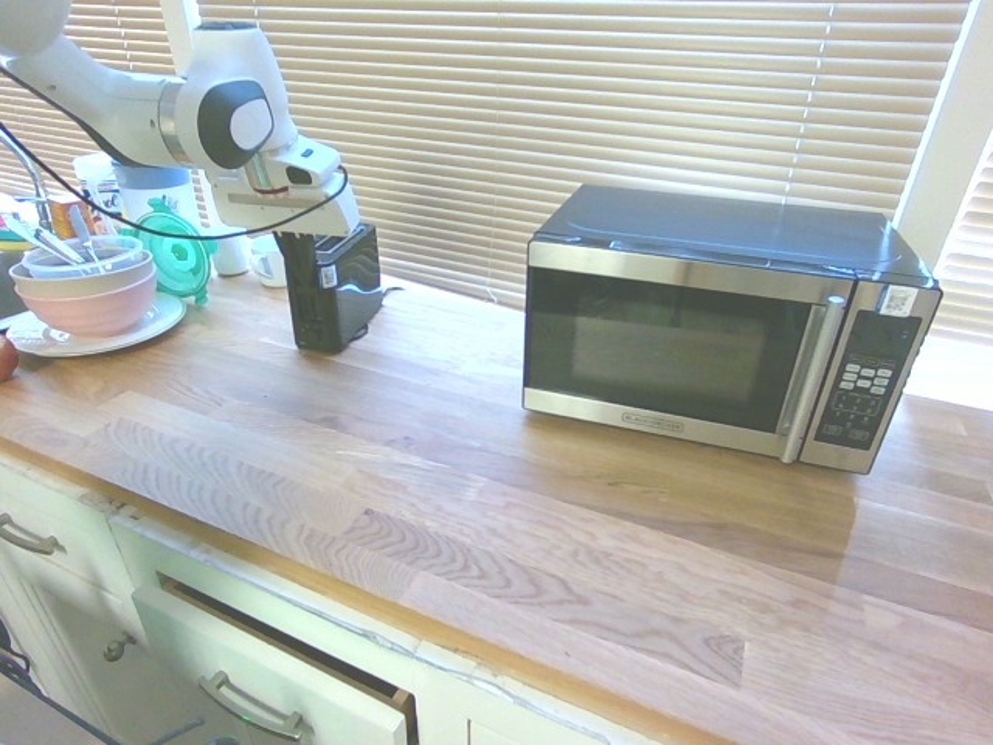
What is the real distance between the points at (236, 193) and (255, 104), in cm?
18.6
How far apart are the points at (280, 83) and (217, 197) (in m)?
0.196
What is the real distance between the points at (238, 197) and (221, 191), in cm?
2.3
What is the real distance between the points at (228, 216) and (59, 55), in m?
0.286
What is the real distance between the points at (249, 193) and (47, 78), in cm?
26.2
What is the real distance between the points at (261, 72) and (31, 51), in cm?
24.9
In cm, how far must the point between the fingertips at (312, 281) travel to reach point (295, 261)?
4.5
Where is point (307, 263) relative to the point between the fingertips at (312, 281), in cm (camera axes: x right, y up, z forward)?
0.5, 2.1, -4.0
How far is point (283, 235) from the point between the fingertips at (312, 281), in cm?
8.7
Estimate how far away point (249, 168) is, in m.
0.742
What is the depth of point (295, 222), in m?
0.815
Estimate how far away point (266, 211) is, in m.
0.816
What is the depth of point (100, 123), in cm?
63.3
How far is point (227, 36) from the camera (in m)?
0.644
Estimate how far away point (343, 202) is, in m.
0.777
